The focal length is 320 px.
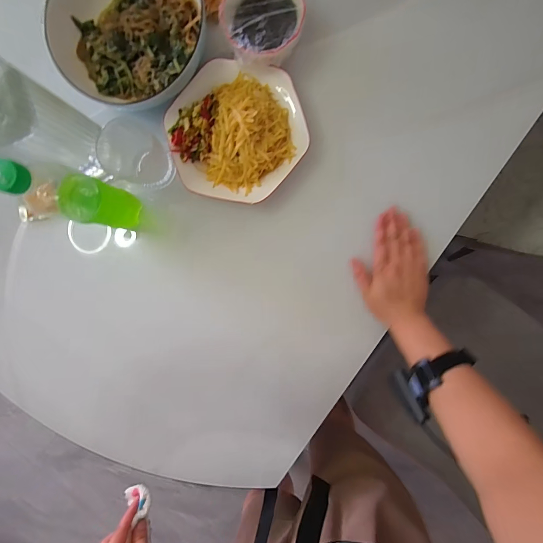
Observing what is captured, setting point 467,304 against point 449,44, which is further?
point 467,304

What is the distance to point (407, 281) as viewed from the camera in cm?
46.6

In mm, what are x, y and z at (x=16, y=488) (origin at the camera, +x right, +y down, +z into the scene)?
(-1050, 895, 1311)

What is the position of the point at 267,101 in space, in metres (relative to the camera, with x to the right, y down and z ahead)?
(-0.005, -0.248, 0.465)

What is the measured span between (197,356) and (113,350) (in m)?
0.156

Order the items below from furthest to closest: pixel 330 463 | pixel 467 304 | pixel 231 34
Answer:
pixel 467 304, pixel 330 463, pixel 231 34

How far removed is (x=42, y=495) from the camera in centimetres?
131.0

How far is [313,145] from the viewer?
1.983 feet

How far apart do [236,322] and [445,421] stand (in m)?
0.391

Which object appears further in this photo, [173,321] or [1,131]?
[173,321]

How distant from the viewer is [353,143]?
596mm

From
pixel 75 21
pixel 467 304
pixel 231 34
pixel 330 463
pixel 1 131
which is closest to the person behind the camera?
pixel 1 131

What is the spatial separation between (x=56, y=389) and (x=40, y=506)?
1.186 m

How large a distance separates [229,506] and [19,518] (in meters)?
0.851

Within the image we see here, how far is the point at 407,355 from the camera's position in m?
0.432

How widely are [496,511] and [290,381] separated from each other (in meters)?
0.363

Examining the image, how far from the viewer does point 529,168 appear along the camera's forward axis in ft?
2.474

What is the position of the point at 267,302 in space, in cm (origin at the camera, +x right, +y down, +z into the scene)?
(-0.8, 6.3, 64.8)

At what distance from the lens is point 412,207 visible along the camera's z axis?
0.550m

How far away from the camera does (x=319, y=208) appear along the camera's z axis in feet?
2.049

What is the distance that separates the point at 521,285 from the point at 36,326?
4.978 feet

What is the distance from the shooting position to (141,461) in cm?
55.5

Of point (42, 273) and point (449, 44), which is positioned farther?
point (42, 273)
